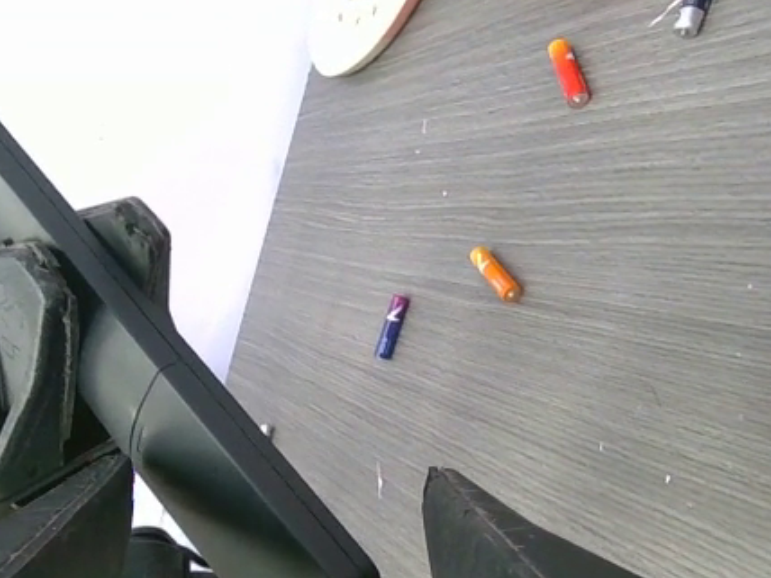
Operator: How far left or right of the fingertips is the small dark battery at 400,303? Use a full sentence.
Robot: The sideways correction needed to align the end effector with the small dark battery at 400,303 is 2.9 in right.
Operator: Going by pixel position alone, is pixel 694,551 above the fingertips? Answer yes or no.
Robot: No.
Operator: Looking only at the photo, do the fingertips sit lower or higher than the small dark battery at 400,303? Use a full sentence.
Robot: In the photo, the fingertips appear lower than the small dark battery at 400,303.
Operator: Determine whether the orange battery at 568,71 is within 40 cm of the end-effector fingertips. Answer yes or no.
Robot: yes
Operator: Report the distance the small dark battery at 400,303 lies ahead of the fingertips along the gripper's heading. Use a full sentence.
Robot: Projected onto the approach axis, the distance from the fingertips to the small dark battery at 400,303 comes to 10.1 in.
